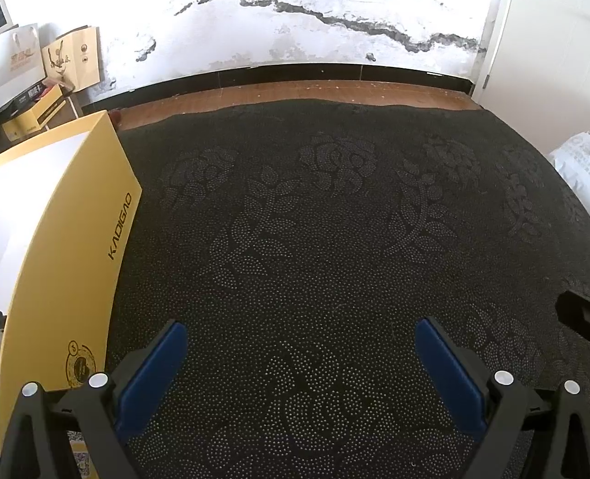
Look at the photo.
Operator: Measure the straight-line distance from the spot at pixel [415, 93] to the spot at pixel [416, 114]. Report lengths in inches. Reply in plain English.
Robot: Taking depth into account, the spot at pixel [415, 93] and the spot at pixel [416, 114] are 50.6 in apart.
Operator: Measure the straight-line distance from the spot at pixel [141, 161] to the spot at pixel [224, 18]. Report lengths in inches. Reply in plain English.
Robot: Taking depth into account, the spot at pixel [141, 161] and the spot at pixel [224, 18] are 48.4 in apart.
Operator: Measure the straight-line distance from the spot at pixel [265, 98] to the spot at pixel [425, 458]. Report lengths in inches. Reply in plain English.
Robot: Taking depth into account, the spot at pixel [265, 98] and the spot at pixel [425, 458] are 56.3 in apart.
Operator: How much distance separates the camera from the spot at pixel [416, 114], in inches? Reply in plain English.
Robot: The camera sees the spot at pixel [416, 114] at a depth of 15.1 in.
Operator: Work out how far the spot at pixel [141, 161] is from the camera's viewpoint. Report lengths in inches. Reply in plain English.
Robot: The z-distance from the camera to the spot at pixel [141, 161] is 12.3 in.
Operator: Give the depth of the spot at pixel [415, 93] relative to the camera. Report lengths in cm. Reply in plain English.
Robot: The distance between the lens and the spot at pixel [415, 93] is 137.1 cm.
